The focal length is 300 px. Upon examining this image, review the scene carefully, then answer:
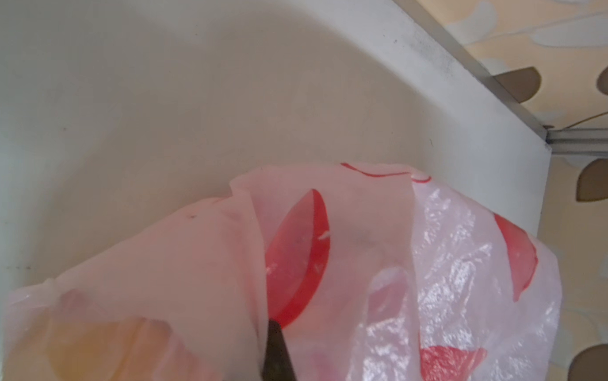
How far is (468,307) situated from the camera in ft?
0.568

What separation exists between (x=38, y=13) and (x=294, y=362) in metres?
0.168

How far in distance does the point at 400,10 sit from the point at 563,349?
0.559m

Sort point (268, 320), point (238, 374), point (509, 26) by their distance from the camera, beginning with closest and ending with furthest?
1. point (238, 374)
2. point (268, 320)
3. point (509, 26)

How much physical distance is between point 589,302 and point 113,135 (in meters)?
0.676

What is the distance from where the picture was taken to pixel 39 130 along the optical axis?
11.7 centimetres

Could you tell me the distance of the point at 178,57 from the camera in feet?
0.498

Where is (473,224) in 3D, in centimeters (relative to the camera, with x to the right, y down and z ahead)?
(8.9, 1.6, 17.5)

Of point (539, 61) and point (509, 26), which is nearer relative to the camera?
point (509, 26)

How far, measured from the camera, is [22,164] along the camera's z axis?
115 mm

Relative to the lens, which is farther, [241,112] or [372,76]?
[372,76]

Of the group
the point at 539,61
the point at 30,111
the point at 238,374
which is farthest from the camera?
the point at 539,61

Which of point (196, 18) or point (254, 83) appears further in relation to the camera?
point (254, 83)

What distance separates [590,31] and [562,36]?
0.019 m

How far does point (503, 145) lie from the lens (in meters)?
0.418

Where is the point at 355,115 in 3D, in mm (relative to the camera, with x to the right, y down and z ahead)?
(40, -57, 243)

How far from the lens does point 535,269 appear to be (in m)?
0.203

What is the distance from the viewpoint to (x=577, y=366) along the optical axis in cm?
52.5

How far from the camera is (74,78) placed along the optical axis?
0.123 meters

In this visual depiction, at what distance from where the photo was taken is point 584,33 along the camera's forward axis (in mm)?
316

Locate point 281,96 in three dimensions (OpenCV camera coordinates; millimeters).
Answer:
(-16, -60, 198)

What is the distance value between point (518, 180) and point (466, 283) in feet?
1.175

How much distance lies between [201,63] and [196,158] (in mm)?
51
